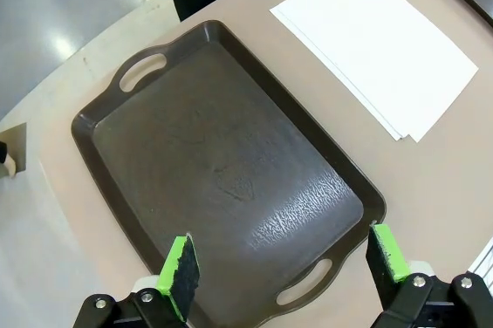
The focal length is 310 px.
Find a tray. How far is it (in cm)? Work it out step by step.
Position in the image: (208, 152)
Edges: (138, 252), (302, 107)
Apparent span = sqrt((302 - 138)**2 + (252 - 107)**2) = 219 px
Physical span ~ 29.3 cm
Depth = focal length * physical span / apparent span = 310 * 29.3 / 219 = 41.5 cm
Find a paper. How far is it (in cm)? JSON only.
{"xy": [396, 61], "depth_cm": 47.2}
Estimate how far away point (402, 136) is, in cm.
43.6
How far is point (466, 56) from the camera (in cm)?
48.1
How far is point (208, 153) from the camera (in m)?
0.424
